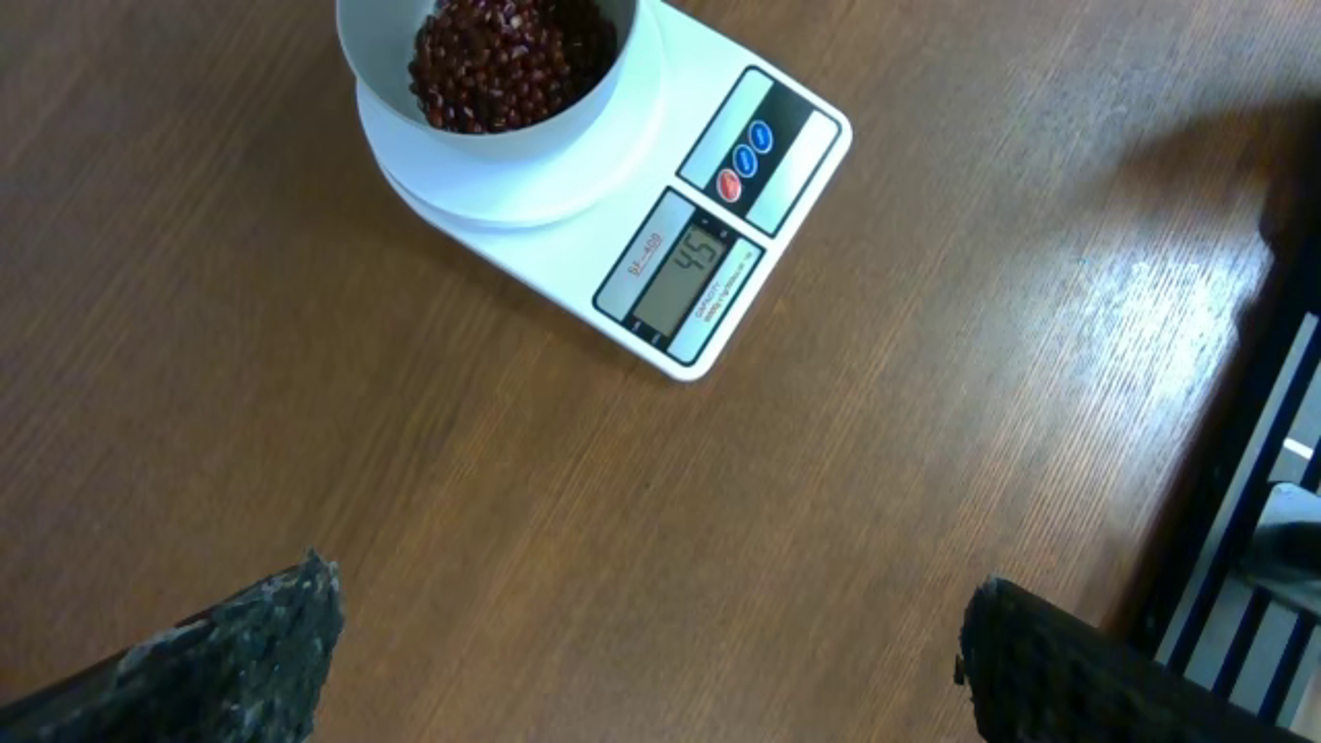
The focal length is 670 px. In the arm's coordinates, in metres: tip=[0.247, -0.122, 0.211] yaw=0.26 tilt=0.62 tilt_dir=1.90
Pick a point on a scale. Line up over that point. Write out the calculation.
Scale: at (640, 223)
Where the gripper would land: (683, 518)
Offset right in the image: about -0.020 m
Offset up in the image: about 0.136 m
Image right, in the arm's axes = (cos(yaw), sin(yaw)) = (cos(0.26), sin(0.26)) = (0.966, 0.257)
Image up, in the arm's axes = (-sin(yaw), cos(yaw)) = (-0.257, 0.966)
Move = offset right * image right + offset up * image up = -0.020 * (0.966, 0.257) + 0.136 * (-0.257, 0.966) = (-0.054, 0.126) m
Target = tip + move = (0.247, -0.122) + (-0.054, 0.126) = (0.193, 0.004) m
Length of the move = sqrt((-0.054)^2 + 0.126^2) = 0.137 m
Already lined up (within 0.02 m)? 0.137 >= 0.02, so no
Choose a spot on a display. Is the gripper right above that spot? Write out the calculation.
Display: at (698, 250)
Where the gripper would land: (683, 518)
Offset right in the image: about 0.007 m
Offset up in the image: about 0.123 m
Image right, in the arm's axes = (cos(yaw), sin(yaw)) = (cos(0.26), sin(0.26)) = (0.966, 0.257)
Image up, in the arm's axes = (-sin(yaw), cos(yaw)) = (-0.257, 0.966)
Move = offset right * image right + offset up * image up = 0.007 * (0.966, 0.257) + 0.123 * (-0.257, 0.966) = (-0.025, 0.121) m
Target = tip + move = (0.247, -0.122) + (-0.025, 0.121) = (0.222, -0.001) m
Length of the move = sqrt((-0.025)^2 + 0.121^2) = 0.124 m
Lined up (within 0.02 m)? 0.124 >= 0.02, so no
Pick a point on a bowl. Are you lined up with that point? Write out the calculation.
Bowl: at (374, 62)
Where the gripper would land: (683, 518)
Offset right in the image: about -0.126 m
Offset up in the image: about 0.186 m
Image right, in the arm's axes = (cos(yaw), sin(yaw)) = (cos(0.26), sin(0.26)) = (0.966, 0.257)
Image up, in the arm's axes = (-sin(yaw), cos(yaw)) = (-0.257, 0.966)
Move = offset right * image right + offset up * image up = -0.126 * (0.966, 0.257) + 0.186 * (-0.257, 0.966) = (-0.170, 0.147) m
Target = tip + move = (0.247, -0.122) + (-0.170, 0.147) = (0.077, 0.025) m
Length of the move = sqrt((-0.170)^2 + 0.147^2) = 0.225 m
Lined up (within 0.02 m)? 0.225 >= 0.02, so no
